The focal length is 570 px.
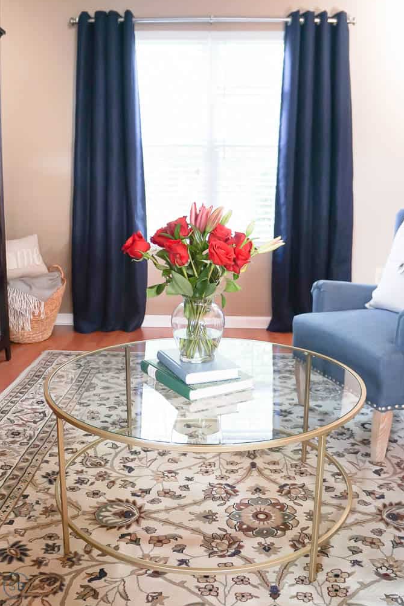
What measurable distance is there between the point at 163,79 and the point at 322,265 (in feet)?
6.02

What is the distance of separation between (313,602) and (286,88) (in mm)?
3504

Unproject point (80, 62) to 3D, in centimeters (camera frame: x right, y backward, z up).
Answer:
(-89, -413, 176)

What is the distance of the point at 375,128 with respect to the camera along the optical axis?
426 cm

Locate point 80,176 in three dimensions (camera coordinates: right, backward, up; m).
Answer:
(-0.91, -4.22, 0.94)

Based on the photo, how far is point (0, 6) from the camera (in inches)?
166

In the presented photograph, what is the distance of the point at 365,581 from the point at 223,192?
3.27m

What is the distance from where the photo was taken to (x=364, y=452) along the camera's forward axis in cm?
234

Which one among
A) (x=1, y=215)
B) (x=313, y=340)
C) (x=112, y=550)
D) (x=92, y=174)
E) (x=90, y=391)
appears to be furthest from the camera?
(x=92, y=174)

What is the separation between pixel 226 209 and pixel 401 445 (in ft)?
8.02

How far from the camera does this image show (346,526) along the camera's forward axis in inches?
71.3

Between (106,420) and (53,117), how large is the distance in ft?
10.9

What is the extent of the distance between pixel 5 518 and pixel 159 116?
3260mm

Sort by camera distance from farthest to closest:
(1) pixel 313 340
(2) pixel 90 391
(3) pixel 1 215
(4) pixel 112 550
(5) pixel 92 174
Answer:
(5) pixel 92 174, (3) pixel 1 215, (1) pixel 313 340, (2) pixel 90 391, (4) pixel 112 550

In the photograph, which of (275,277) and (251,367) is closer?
(251,367)

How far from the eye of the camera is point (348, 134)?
4.14 meters

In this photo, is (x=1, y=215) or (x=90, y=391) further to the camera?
(x=1, y=215)

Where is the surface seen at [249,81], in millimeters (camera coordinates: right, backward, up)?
(351, -4211, 1652)

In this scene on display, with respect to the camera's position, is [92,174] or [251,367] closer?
[251,367]

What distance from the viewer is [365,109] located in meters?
4.24

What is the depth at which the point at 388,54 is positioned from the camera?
4165 mm

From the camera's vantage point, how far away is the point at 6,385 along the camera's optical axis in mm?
3106

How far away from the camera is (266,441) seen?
1.43 metres
